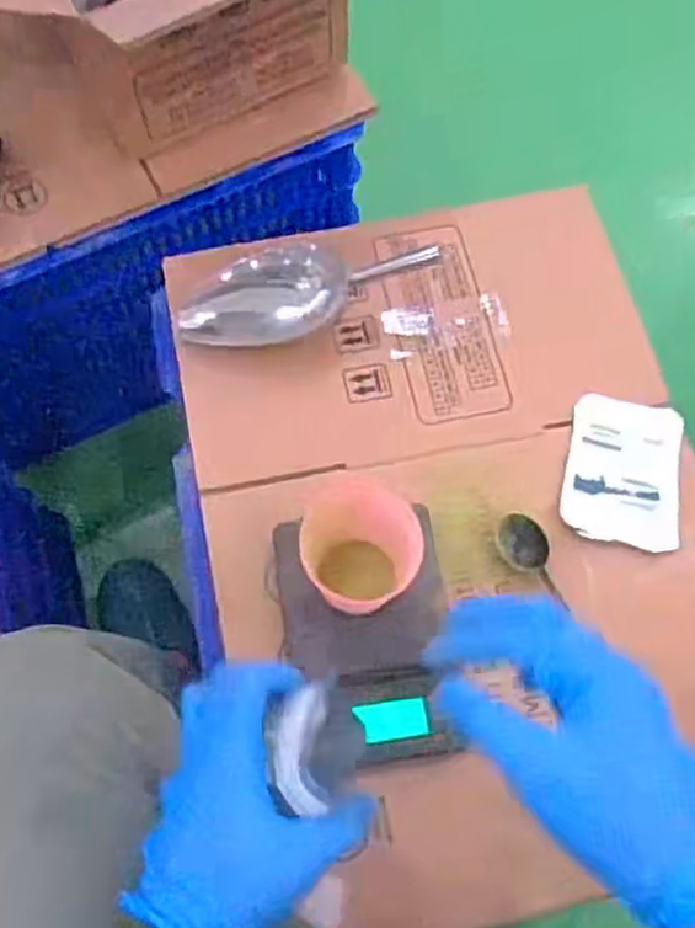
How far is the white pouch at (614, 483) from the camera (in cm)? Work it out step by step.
Edge pixels: (621, 399), (621, 545)
Actual size ≈ 12.3 cm
Size in the image = 545 - 399 = 146 px
Focal length ≈ 850 px
Depth = focal length · actual size / size in the image = 850 · 12.3 / 146 = 71.6 cm
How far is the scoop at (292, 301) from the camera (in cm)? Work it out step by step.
Edge pixels: (185, 304), (437, 262)
Actual size ≈ 22.6 cm
Size in the image = √((437 - 185)² + (304 - 262)²) = 255 px
Depth = focal length · actual size / size in the image = 850 · 22.6 / 255 = 75.3 cm
